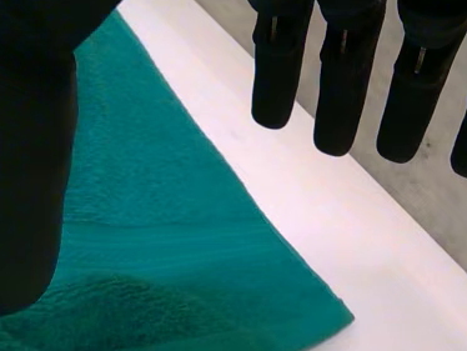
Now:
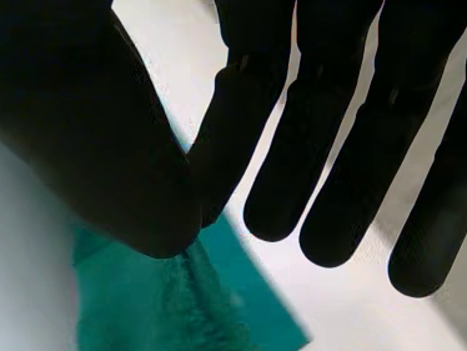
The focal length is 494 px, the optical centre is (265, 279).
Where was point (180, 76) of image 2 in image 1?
[142, 31]
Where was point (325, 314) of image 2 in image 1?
[358, 281]
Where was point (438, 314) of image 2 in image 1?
out of view
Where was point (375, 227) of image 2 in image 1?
[382, 189]
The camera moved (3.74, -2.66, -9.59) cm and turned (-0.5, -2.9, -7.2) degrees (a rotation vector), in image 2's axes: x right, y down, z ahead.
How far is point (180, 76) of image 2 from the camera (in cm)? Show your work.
In image 1: (142, 31)
Lens distortion: small
Without the rotation = (142, 31) rotated by (0.5, 2.9, 7.2) degrees = (200, 16)
Shift in y = 16 - 76 = -60 px
Pixels from centre = 16 - 279 = -263 px
Depth = (focal length · move down - pixels from centre · move ahead) / shift = (494 · (-2.66) - (-263) · (-9.59)) / (-60) = (-1314.04 - 2522.17) / (-60) = -3836.21 / (-60) = 63.9 cm
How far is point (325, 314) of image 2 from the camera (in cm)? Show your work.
In image 1: (358, 281)
Lens distortion: small
Without the rotation = (358, 281) rotated by (0.5, 2.9, 7.2) degrees = (383, 290)
Shift in x = 383 - 325 = 58 px
Pixels from centre = 383 - 265 = 118 px
Depth = (focal length · move right - pixels from centre · move ahead) / shift = (494 · 3.74 - 118 · (-9.59)) / 58 = (1847.56 - (-1131.62)) / 58 = 2979.18 / 58 = 51.4 cm
